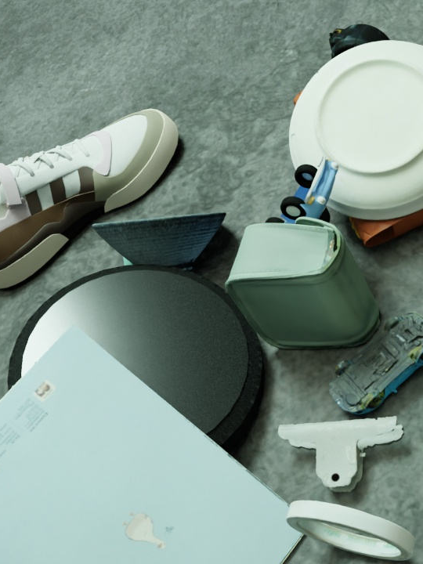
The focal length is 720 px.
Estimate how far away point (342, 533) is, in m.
0.510
